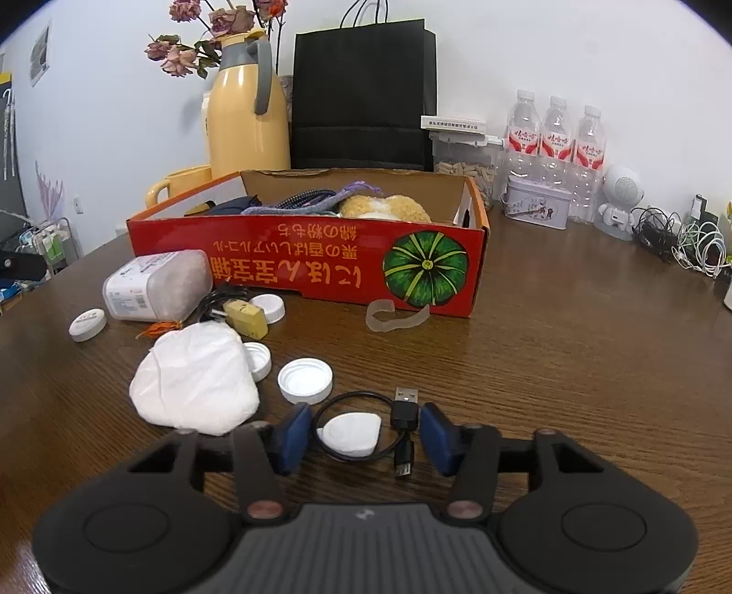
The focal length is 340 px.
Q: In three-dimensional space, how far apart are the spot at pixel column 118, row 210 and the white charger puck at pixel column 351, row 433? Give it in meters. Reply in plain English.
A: Roughly 1.401 metres.
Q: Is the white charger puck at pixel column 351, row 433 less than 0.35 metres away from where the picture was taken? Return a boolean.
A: true
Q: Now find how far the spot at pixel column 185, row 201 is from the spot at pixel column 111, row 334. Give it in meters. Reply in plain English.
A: Around 0.191 metres.
